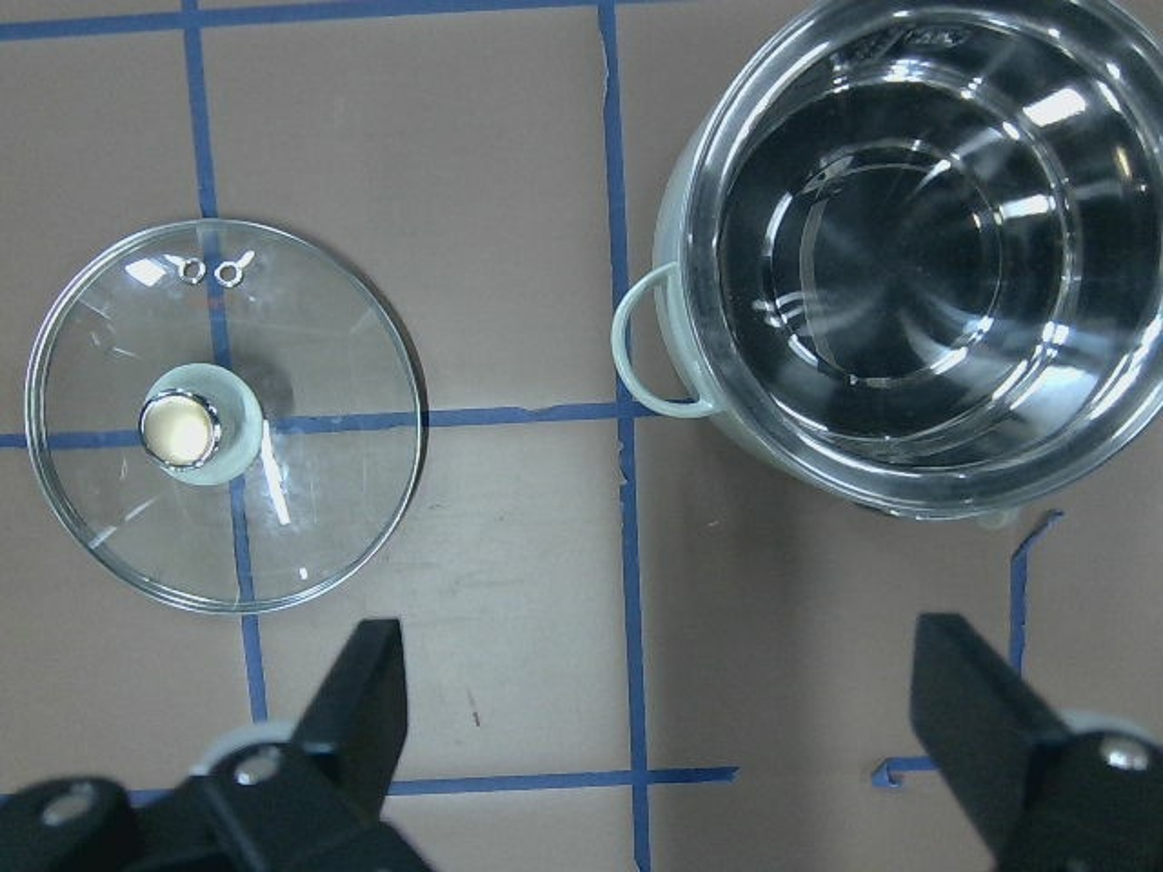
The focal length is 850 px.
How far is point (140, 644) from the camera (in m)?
0.53
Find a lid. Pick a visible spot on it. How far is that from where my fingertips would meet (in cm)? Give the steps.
Where the fingertips would meet: at (657, 639), depth ≈ 15.9 cm
Lid: at (224, 391), depth ≈ 46.6 cm
Forward = object depth - fingertip depth = 46.6 - 15.9 = 30.7 cm
Right of the fingertips ≈ -21.6 cm
Down from the fingertips ≈ -6.1 cm
Total distance = √(forward² + right² + down²) = √(30.7² + (-21.6)² + (-6.1)²) = 38.0 cm
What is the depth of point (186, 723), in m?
0.54
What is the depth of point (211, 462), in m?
0.46
